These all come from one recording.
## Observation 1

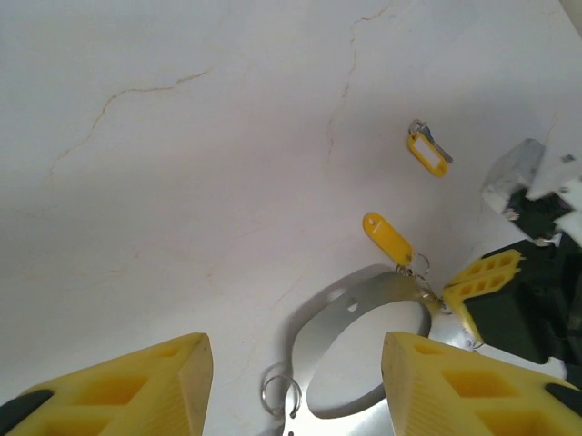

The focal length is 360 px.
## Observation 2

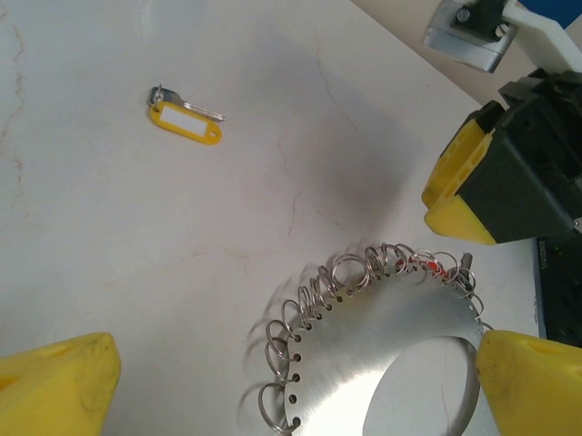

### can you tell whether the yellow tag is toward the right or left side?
left

